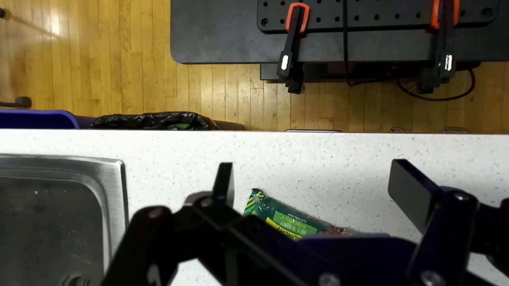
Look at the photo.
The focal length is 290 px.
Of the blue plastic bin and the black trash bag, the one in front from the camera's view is the black trash bag.
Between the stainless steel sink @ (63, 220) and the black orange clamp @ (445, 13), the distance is 75.6 cm.
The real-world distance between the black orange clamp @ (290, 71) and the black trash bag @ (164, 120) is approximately 51.1 cm.
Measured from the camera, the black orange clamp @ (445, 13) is 35.8 cm away.
